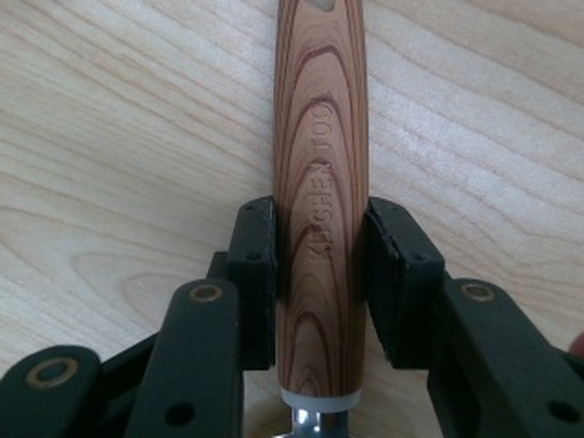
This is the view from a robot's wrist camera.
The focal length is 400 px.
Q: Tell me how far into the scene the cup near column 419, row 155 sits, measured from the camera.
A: This photo doesn't show any cup.
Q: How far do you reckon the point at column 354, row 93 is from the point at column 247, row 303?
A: That's roughly 4.9 centimeters.
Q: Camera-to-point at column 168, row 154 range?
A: Around 10.9 centimeters.
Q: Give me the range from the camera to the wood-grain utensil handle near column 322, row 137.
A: Roughly 8.3 centimeters.
